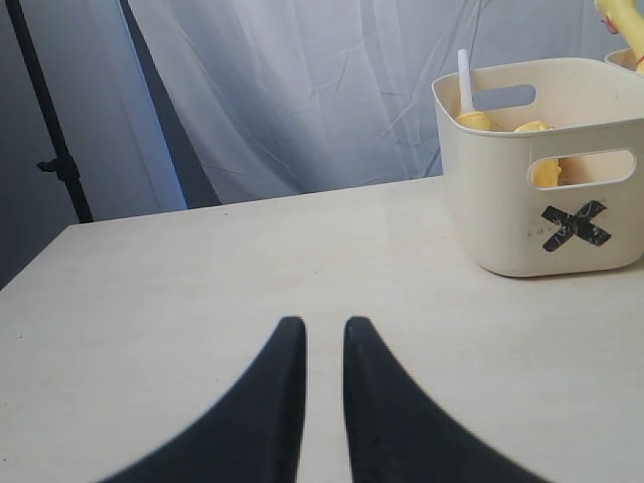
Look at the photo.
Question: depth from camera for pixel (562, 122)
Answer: About 594 millimetres from the camera.

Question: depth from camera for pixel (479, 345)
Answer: About 393 millimetres from the camera.

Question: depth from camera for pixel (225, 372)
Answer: About 411 millimetres from the camera.

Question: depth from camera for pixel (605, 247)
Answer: About 430 millimetres from the camera.

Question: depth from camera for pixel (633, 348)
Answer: About 367 millimetres from the camera.

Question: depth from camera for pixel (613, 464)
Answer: About 293 millimetres from the camera.

